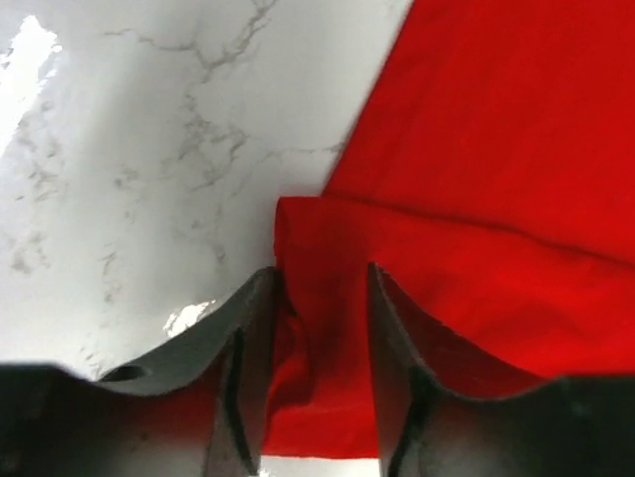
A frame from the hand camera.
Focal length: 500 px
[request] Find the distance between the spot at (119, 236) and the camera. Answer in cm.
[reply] 14 centimetres
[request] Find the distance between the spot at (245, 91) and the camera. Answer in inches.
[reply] 5 inches
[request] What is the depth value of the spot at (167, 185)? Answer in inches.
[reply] 5 inches
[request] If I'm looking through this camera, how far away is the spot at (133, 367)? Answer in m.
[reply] 0.08 metres
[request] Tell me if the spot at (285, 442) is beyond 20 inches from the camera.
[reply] No
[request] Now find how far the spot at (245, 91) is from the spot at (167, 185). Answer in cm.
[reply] 3 centimetres
